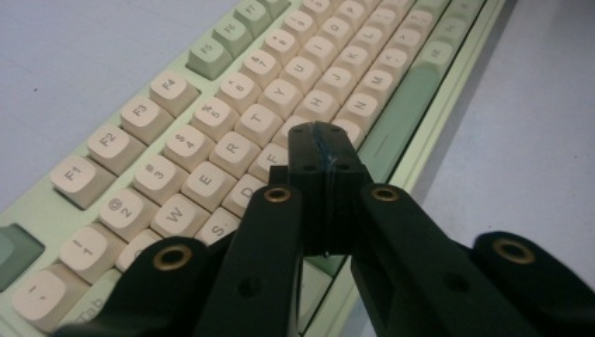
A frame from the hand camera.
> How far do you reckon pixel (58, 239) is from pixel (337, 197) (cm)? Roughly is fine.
12 centimetres
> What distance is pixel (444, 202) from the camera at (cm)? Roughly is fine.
15 centimetres
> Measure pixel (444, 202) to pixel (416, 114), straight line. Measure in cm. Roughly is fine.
5 centimetres
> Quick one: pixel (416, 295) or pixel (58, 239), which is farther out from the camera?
pixel (58, 239)
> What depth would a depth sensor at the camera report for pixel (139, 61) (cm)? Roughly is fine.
21 centimetres
